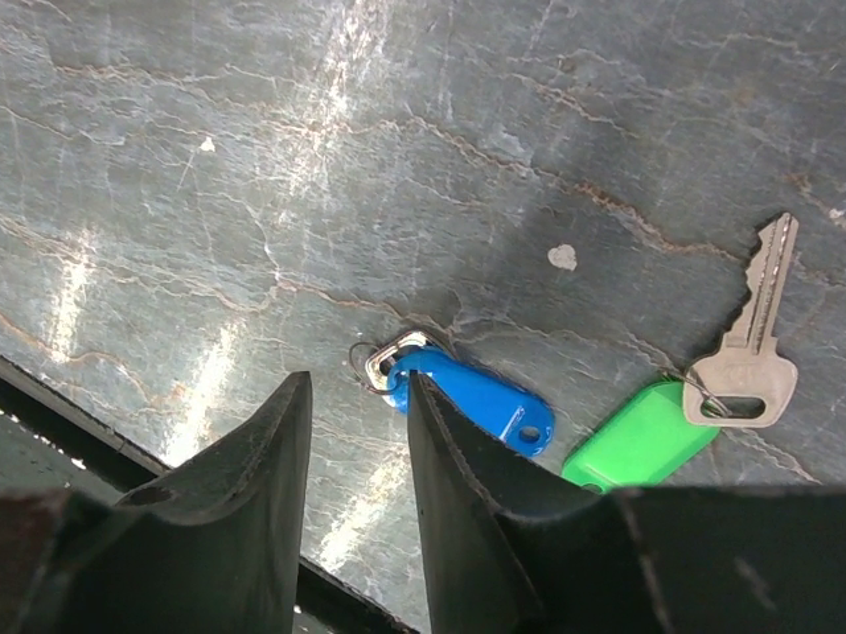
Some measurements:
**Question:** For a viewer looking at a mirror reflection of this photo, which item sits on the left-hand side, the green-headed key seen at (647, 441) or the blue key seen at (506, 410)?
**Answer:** the green-headed key

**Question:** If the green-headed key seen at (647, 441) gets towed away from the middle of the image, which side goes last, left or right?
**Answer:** left

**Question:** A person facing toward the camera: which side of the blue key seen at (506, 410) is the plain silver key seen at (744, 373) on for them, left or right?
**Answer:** left

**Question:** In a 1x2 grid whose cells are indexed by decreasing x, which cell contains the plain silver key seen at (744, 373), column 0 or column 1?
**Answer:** column 0

